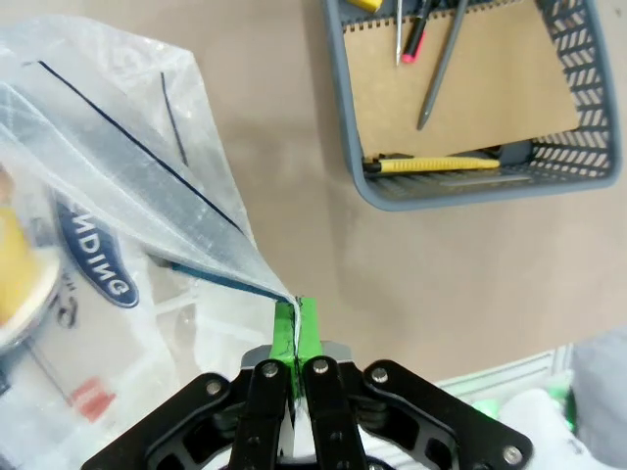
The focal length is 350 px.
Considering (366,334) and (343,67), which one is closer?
(343,67)

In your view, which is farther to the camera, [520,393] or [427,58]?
[520,393]

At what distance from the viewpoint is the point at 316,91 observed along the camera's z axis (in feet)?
1.04

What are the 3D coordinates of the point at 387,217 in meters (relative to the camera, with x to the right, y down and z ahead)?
(0.072, -0.024, 0.343)

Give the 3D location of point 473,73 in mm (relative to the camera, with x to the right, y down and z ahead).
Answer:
(150, -158, 283)

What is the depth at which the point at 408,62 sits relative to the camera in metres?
0.29

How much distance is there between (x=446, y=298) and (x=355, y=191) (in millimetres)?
153

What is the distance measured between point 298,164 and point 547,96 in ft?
0.85

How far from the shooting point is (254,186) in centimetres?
33.2

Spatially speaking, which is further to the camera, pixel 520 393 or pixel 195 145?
pixel 520 393

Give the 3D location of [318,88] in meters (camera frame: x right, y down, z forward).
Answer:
(0.005, -0.146, 0.315)

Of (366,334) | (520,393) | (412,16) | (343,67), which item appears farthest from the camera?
(520,393)

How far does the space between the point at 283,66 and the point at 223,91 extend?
6.3 cm

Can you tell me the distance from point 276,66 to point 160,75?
0.12 meters

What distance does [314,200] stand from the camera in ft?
1.10

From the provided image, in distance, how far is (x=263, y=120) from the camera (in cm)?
32.1

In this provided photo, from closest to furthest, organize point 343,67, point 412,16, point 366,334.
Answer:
1. point 343,67
2. point 412,16
3. point 366,334

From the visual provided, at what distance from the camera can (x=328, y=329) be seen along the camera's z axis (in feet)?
1.20

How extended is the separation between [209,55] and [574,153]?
1.201 feet

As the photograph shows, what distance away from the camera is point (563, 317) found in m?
0.38

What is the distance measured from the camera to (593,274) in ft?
1.20

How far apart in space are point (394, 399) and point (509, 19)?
13.99 inches

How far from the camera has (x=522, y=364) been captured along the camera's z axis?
0.55 metres
